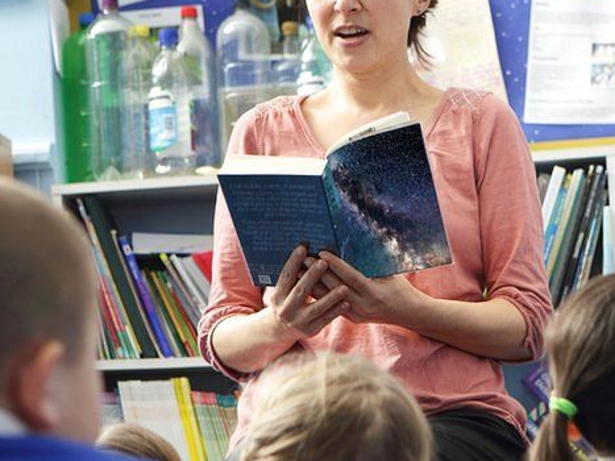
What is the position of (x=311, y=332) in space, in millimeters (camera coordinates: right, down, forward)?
(5, 128, 1689)

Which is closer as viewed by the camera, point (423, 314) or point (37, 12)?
point (423, 314)

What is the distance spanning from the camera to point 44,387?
0.82 metres

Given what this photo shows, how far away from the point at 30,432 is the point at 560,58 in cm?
205

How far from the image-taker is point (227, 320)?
1809 mm

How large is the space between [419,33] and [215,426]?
945 mm

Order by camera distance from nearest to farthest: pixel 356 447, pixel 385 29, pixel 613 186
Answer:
pixel 356 447 → pixel 385 29 → pixel 613 186

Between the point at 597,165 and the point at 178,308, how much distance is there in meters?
0.86

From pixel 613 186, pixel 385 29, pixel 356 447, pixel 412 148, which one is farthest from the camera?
pixel 613 186

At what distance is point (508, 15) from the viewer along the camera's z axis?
273cm

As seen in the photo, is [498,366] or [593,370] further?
[498,366]

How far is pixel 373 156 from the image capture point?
1.53 meters

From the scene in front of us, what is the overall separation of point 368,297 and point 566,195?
3.17 feet

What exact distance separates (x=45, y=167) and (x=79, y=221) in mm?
146

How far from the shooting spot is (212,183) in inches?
103

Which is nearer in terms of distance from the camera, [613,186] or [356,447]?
[356,447]

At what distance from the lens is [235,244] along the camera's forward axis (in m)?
1.87

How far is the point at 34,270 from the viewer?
81 centimetres

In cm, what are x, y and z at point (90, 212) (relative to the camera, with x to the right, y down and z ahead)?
(-43, -4, 270)

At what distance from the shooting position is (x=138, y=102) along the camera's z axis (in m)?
2.77

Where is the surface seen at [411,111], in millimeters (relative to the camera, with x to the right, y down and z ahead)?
(148, -170, 1911)

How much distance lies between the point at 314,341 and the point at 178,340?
35.3 inches

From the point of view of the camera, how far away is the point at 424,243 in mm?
1592
